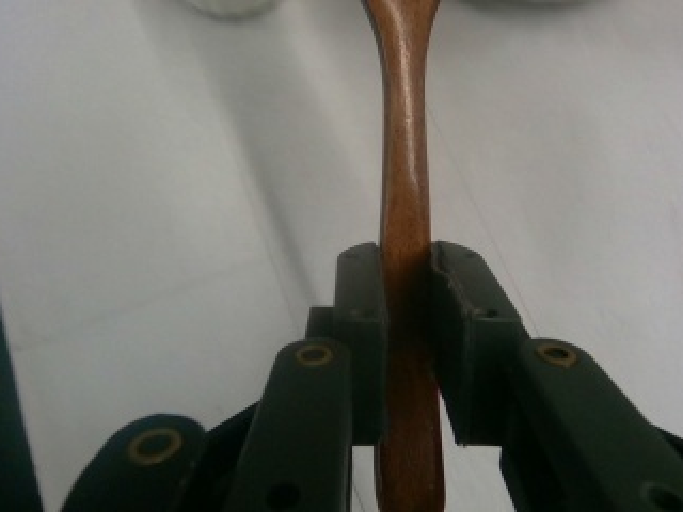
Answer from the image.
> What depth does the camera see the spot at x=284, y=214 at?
It's about 20.4cm away.
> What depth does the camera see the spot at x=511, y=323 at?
It's about 7.1cm away.
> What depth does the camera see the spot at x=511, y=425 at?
It's about 7.1cm away.
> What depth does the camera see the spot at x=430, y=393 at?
It's about 9.1cm away.
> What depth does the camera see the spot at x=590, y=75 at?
It's about 22.3cm away.
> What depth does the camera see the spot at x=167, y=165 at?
It's about 20.9cm away.
